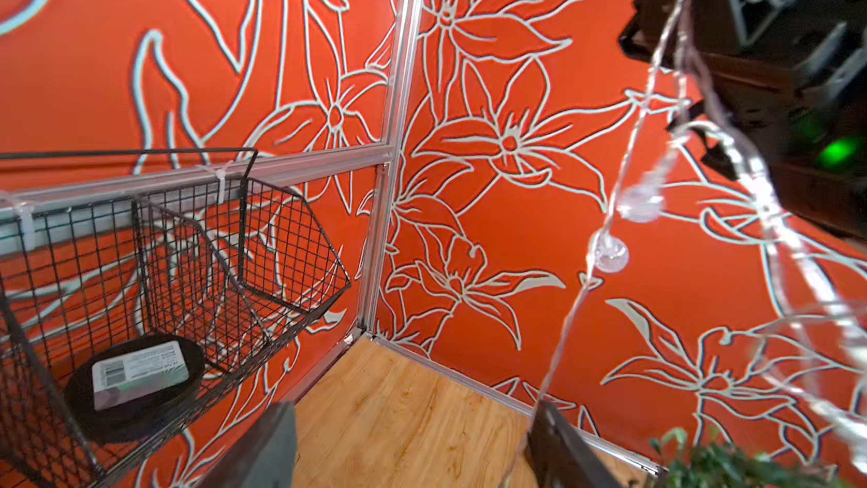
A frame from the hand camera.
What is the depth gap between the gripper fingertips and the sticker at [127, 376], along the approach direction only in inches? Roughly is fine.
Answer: 5
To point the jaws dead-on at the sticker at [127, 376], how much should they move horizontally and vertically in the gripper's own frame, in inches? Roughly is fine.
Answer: 8 to the left and 5 down
